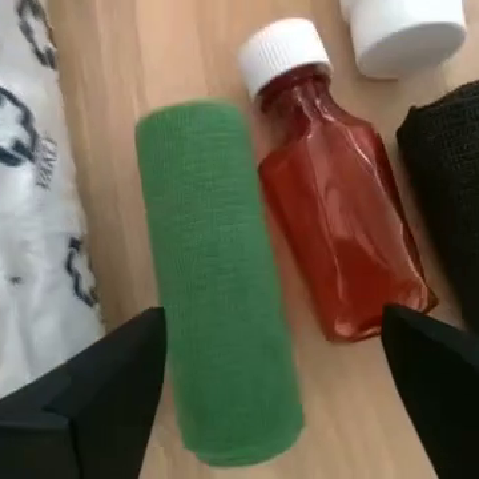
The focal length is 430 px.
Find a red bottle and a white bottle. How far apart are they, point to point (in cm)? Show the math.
Red bottle: pixel (326, 174), depth ≈ 13.7 cm
White bottle: pixel (409, 32), depth ≈ 14.4 cm
Difference across the image ≈ 5.7 cm
Depth difference = 14.4 - 13.7 = 0.7 cm
Total distance = √(difference across the image² + depth difference²) = √(5.7² + 0.7²) = 5.7 cm
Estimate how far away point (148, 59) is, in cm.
17.0
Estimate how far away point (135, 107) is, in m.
0.17
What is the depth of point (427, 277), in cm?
15.9
